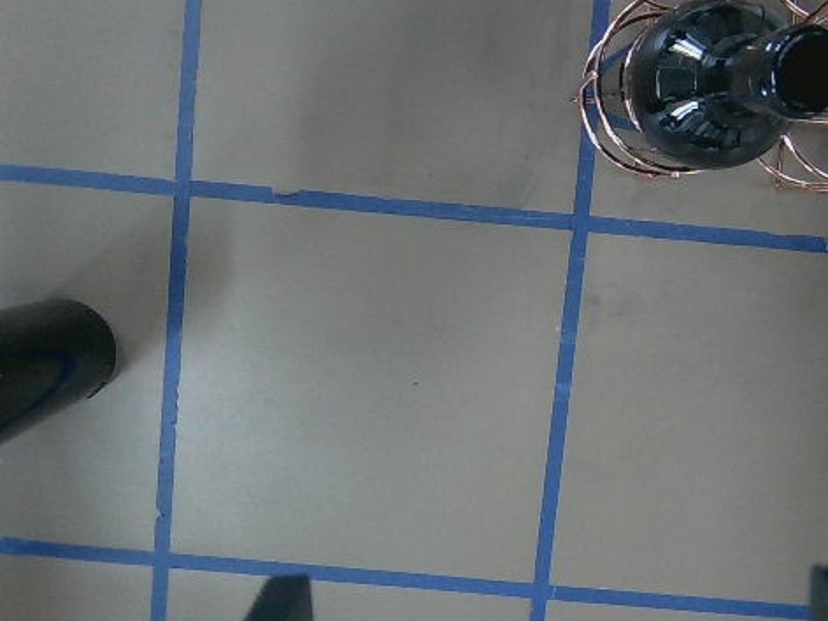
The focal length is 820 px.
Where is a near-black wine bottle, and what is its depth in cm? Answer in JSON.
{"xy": [723, 76], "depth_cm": 28.6}
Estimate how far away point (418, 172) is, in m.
0.497
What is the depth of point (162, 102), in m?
0.492
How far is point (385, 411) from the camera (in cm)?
51.4
